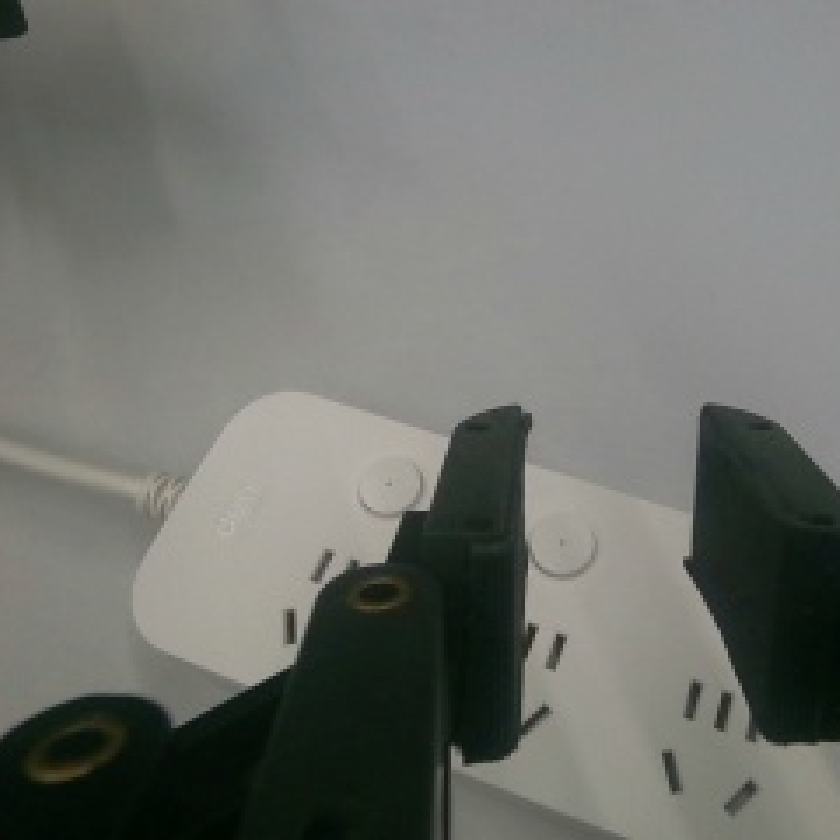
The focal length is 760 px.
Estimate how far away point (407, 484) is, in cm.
17.8
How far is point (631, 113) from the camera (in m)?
0.285
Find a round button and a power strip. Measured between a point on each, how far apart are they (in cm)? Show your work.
Round button: pixel (561, 540), depth ≈ 17.1 cm
Power strip: pixel (645, 761), depth ≈ 15.0 cm
Offset across the image ≈ 4.3 cm
Depth offset = 17.1 - 15.0 = 2.1 cm
Distance = sqrt(offset across the image^2 + depth offset^2) = sqrt(4.3^2 + 2.1^2) = 4.8 cm
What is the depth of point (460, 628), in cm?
7.3
